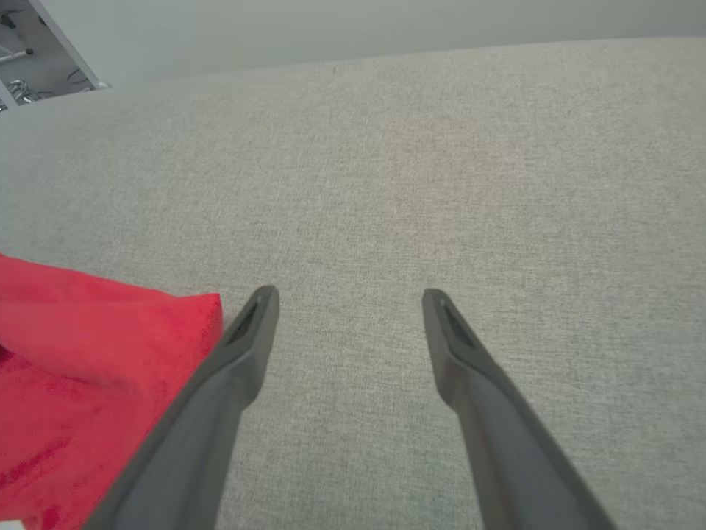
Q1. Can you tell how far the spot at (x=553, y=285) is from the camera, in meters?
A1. Roughly 0.200 meters from the viewpoint.

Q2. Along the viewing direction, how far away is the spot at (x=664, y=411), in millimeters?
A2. Maybe 163 millimeters.

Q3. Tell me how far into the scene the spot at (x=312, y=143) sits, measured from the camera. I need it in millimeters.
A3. Roughly 298 millimeters.

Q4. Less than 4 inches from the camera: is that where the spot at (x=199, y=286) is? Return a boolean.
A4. false

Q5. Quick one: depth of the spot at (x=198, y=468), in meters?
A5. I'd estimate 0.061 meters.

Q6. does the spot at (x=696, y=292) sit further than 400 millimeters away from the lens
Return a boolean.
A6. false

